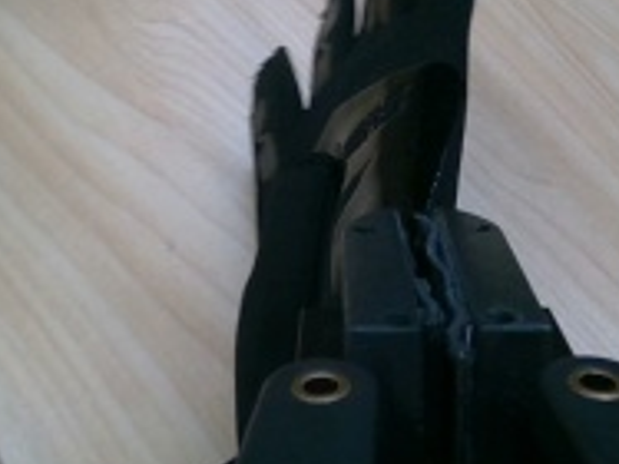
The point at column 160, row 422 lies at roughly 21 cm from the camera.
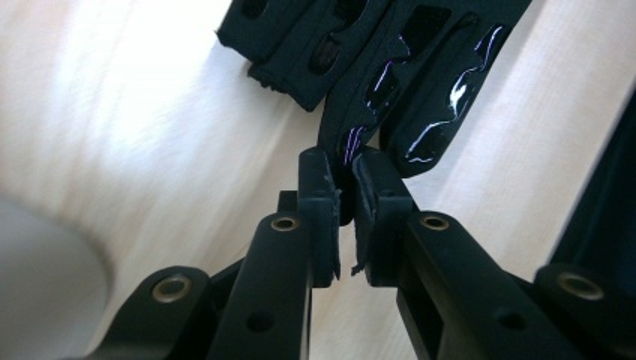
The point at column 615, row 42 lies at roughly 15 cm from the camera.
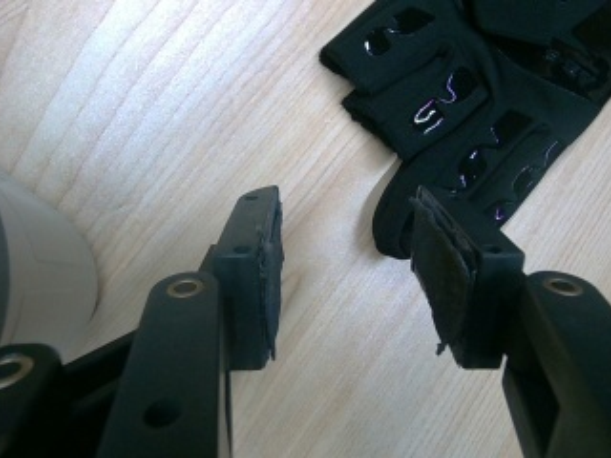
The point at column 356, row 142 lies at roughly 16 cm from the camera.
